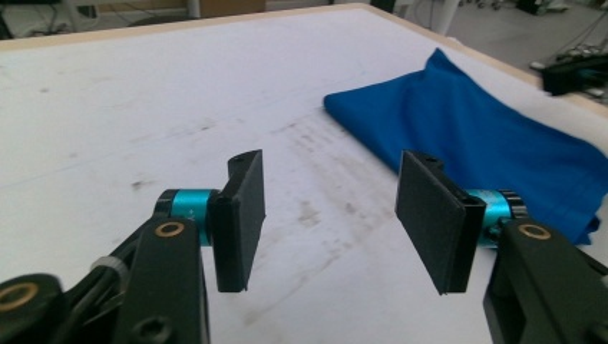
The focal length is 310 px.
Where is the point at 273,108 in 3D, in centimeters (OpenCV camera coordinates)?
(-3.0, -6.2, 30.0)

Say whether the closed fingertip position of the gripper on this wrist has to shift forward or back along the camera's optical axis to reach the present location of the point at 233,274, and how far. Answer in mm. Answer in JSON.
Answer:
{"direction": "back", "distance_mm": 29}

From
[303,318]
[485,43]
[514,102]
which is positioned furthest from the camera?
[485,43]

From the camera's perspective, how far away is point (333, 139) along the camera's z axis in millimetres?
276

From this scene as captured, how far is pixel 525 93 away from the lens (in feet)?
1.338

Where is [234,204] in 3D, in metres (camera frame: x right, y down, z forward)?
(-0.018, 0.008, 0.079)

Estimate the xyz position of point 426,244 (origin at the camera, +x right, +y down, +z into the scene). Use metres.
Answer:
(0.036, 0.021, 0.091)

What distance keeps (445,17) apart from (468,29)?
37.75 inches

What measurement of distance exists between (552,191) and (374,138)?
6.01 inches

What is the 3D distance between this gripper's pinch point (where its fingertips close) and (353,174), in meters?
0.139

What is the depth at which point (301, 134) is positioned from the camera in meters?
0.276

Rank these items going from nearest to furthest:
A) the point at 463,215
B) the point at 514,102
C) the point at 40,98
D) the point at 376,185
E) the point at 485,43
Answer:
the point at 463,215, the point at 376,185, the point at 40,98, the point at 514,102, the point at 485,43

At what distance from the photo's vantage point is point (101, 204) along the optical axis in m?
0.195

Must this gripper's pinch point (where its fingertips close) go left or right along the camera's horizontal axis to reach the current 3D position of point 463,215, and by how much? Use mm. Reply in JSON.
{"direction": "right", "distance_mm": 28}

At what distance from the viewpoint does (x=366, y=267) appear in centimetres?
18.8

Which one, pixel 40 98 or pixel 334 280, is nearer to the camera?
pixel 334 280

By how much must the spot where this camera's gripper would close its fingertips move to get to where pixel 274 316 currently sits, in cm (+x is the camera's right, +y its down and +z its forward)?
(-2.5, 7.2, 4.9)

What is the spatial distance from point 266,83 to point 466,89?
8.45 inches

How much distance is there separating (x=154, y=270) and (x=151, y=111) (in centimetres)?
25.0

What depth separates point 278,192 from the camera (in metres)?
0.223

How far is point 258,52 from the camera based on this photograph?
1.277 feet

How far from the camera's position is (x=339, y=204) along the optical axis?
0.222m

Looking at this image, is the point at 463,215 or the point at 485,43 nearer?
the point at 463,215

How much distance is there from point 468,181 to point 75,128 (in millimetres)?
316

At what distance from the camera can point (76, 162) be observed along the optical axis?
8.56 inches

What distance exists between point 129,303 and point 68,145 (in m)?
0.233

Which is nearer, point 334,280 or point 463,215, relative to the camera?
point 463,215
